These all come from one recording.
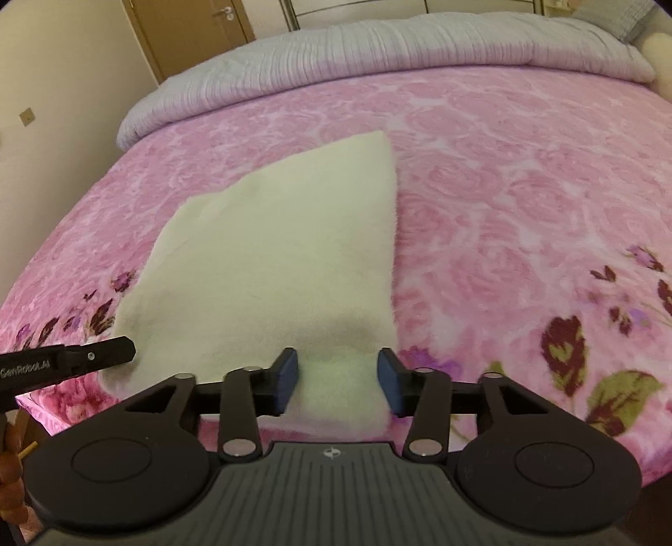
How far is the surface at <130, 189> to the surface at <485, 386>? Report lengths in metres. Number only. 0.749
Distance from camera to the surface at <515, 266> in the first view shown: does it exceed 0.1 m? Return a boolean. True
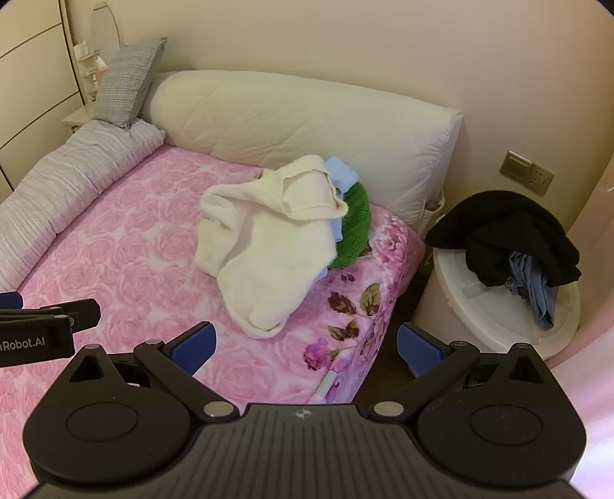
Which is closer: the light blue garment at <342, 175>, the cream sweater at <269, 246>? cream sweater
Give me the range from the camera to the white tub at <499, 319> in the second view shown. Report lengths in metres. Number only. 0.492
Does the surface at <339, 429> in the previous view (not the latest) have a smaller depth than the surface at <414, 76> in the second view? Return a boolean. True
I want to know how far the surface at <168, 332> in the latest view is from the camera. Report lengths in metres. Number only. 0.502
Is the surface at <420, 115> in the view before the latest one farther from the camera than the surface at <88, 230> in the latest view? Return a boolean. False
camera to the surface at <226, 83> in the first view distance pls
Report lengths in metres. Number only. 0.787
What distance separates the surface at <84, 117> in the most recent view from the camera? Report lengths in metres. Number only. 1.434
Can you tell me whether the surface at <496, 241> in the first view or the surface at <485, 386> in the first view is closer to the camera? surface at <485, 386> in the first view
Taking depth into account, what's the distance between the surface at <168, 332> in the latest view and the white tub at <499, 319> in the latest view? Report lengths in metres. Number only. 0.664
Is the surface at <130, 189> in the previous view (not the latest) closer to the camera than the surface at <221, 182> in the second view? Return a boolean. True
